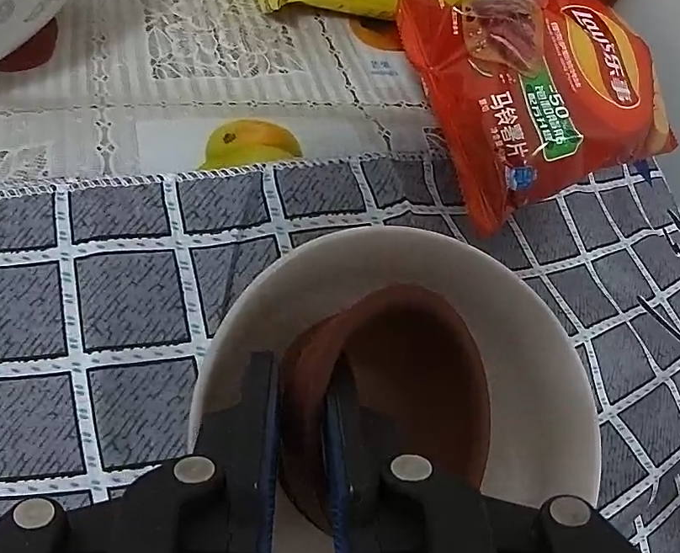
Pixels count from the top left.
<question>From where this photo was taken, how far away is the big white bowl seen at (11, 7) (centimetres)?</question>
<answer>14.0</answer>
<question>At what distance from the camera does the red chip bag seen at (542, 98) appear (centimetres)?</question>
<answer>21.7</answer>
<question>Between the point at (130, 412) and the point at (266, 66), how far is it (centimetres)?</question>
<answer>17.3</answer>
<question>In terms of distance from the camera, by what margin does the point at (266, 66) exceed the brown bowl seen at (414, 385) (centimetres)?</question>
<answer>10.1</answer>
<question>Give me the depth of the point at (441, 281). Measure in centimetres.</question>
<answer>15.8</answer>
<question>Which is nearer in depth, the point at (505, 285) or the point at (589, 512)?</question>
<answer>point at (589, 512)</answer>
